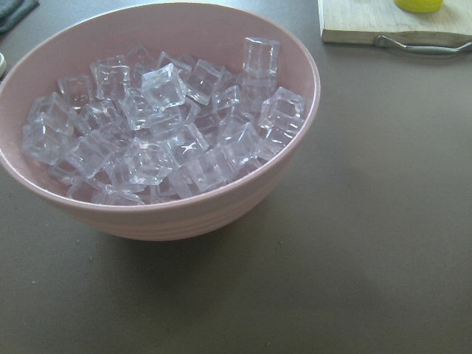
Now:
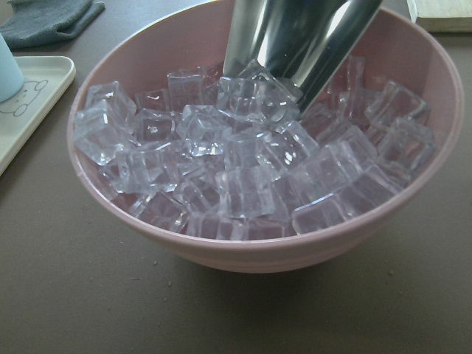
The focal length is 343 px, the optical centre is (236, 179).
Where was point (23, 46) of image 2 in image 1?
out of view
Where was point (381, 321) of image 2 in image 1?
[268, 280]
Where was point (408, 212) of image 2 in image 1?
[299, 194]
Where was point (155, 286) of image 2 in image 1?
[77, 261]
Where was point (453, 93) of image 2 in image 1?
[312, 95]
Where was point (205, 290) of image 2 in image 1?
[122, 263]
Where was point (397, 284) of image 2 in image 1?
[284, 251]
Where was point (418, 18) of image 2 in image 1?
[324, 30]
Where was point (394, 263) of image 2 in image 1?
[283, 235]
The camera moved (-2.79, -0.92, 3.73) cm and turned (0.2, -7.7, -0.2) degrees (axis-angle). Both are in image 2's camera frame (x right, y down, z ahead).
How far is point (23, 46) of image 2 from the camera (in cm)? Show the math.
In image 1: out of view, so can't triangulate
Estimated depth: about 42.9 cm
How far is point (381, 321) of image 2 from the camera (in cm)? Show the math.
In image 1: (268, 280)
Lens distortion: small
With the camera's turn undone = (268, 280) rotated by (-0.2, 7.7, 0.2) degrees = (315, 284)
Disparity in x = 315 - 381 = -66 px
Pixels from centre = 315 - 236 = 79 px
Depth = (focal length * move right - pixels from centre * move ahead) / disparity = (343 * (-2.79) - 79 * 3.73) / (-66) = (-956.97 - 294.67) / (-66) = -1251.64 / (-66) = 19.0 cm
